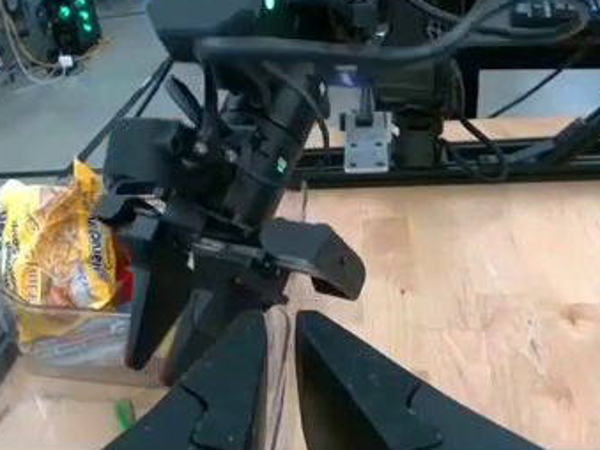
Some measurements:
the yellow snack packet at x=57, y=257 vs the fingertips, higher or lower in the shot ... higher
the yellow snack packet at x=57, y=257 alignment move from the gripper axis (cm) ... left: 13.6 and down: 11.6
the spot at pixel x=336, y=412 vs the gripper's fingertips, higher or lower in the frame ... lower
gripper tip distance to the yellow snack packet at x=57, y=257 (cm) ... 35.7
